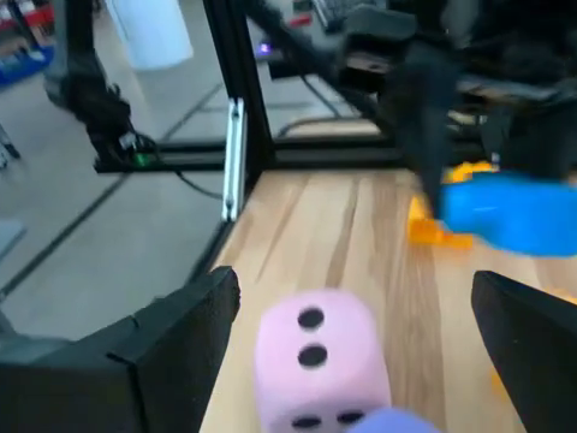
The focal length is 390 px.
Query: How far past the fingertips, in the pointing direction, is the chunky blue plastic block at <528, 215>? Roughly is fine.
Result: 8 cm along the approach axis.
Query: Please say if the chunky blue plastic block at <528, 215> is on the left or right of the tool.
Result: Right, no doubt.
